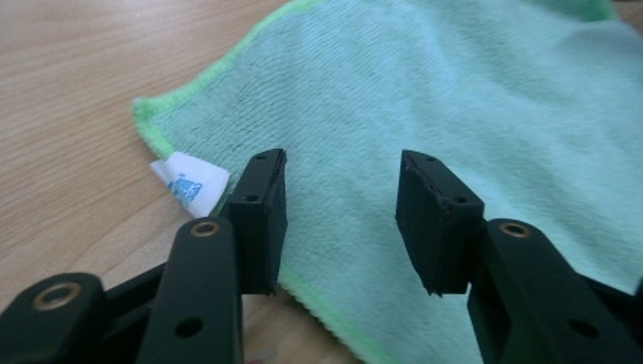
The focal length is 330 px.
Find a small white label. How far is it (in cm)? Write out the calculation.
Location: (194, 179)
Endpoints: (174, 194), (206, 162)
Size in the image = sqrt((206 - 174)**2 + (194 - 162)**2) = 45 px
True size ~ 1.4 cm
Depth = focal length * true size / size in the image = 330 * 1.4 / 45 = 10.3 cm
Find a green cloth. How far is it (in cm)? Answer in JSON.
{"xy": [492, 84], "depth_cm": 16.0}
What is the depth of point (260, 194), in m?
0.077
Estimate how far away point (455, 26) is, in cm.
17.1
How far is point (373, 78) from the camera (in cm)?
14.4
